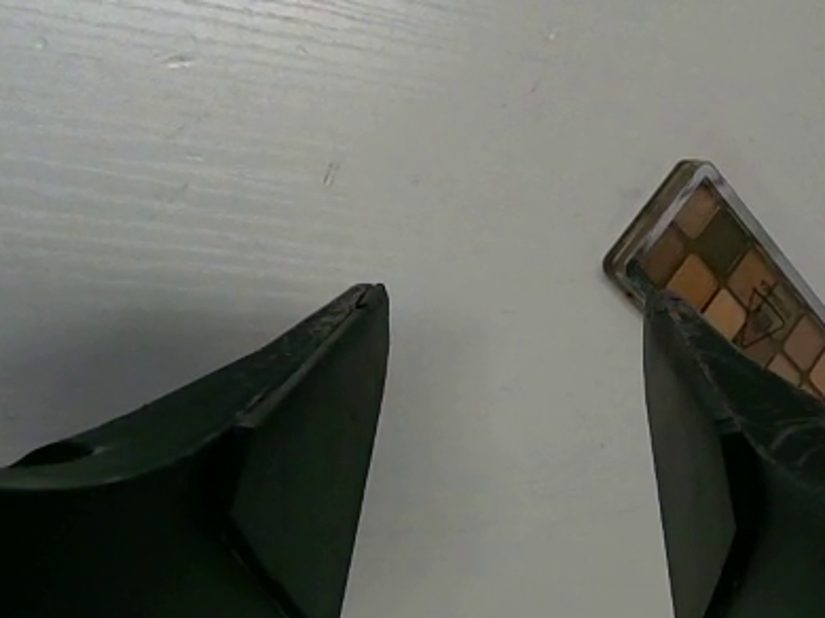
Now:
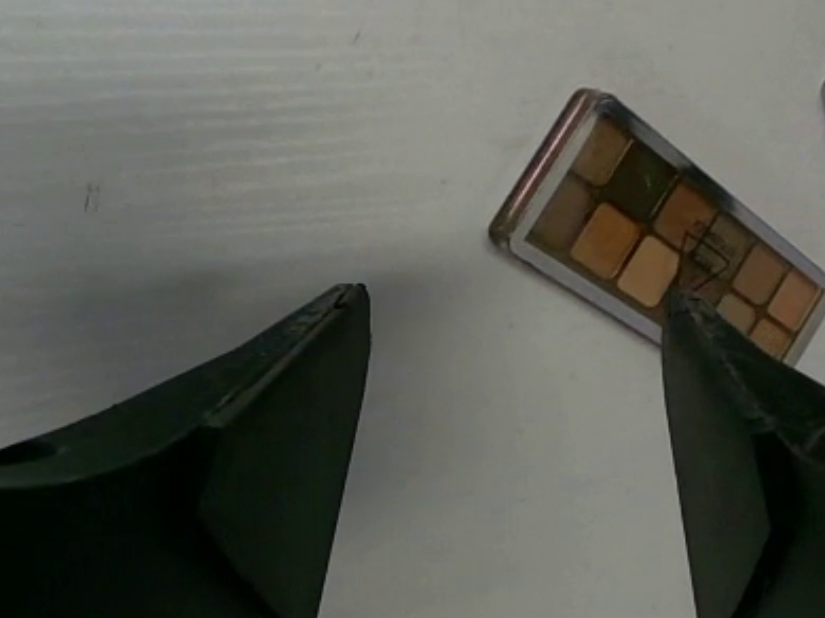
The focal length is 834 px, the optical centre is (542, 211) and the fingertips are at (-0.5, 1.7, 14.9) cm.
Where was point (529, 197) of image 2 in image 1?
[638, 239]
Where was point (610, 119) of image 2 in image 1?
[707, 185]
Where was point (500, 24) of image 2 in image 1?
[633, 98]
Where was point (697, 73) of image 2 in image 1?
[770, 163]
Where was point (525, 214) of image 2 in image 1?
[633, 252]
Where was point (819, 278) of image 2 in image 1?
out of view
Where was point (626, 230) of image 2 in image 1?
[707, 280]
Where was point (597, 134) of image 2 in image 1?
[696, 196]
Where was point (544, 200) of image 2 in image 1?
[650, 243]
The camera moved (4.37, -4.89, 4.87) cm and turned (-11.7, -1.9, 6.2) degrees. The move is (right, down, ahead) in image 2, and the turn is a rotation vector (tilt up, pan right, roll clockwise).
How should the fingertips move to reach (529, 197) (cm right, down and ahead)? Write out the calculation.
Match in image 1: (638, 239)
Lens distortion: small
Corrected for the turn = (638, 239) rotated by (11.7, 1.9, -6.2) degrees = (661, 55)
Parallax in y = 55 - 197 = -142 px
Pixels from centre = 55 - 211 = -156 px
Depth = (focal length * move down - pixels from centre * move ahead) / parallax = (834 * (-4.89) - (-156) * 4.87) / (-142) = (-4078.26 - (-759.72)) / (-142) = -3318.54 / (-142) = 23.4 cm
Right of the camera = (x - centre x) * depth / focal length = (529 - 542) * 23.4 / 834 = -0.4 cm
Down from the camera = (y - centre y) * depth / focal length = (197 - 211) * 23.4 / 834 = -0.4 cm
Offset = (right, down, depth) - fingertips = (-0.4, -0.4, 23.4) - (-0.5, 1.7, 14.9) = (0.1, -2.1, 8.5) cm
Would closing now pinch that exact spot? no
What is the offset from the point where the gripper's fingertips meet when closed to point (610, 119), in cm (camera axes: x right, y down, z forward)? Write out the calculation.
Match in image 1: (707, 185)
Lens distortion: small
Corrected for the turn = (707, 185) rotated by (11.7, 1.9, -6.2) degrees = (728, -10)
Parallax in y = -10 - 119 = -129 px
Pixels from centre = -10 - 211 = -221 px
Depth = (focal length * move down - pixels from centre * move ahead) / parallax = (834 * (-4.89) - (-221) * 4.87) / (-129) = (-4078.26 - (-1076.27)) / (-129) = -3001.99 / (-129) = 23.3 cm
Right of the camera = (x - centre x) * depth / focal length = (610 - 542) * 23.3 / 834 = 1.9 cm
Down from the camera = (y - centre y) * depth / focal length = (119 - 211) * 23.3 / 834 = -2.6 cm
Offset = (right, down, depth) - fingertips = (1.9, -2.6, 23.3) - (-0.5, 1.7, 14.9) = (2.4, -4.3, 8.4) cm
Would closing now pinch that exact spot? no
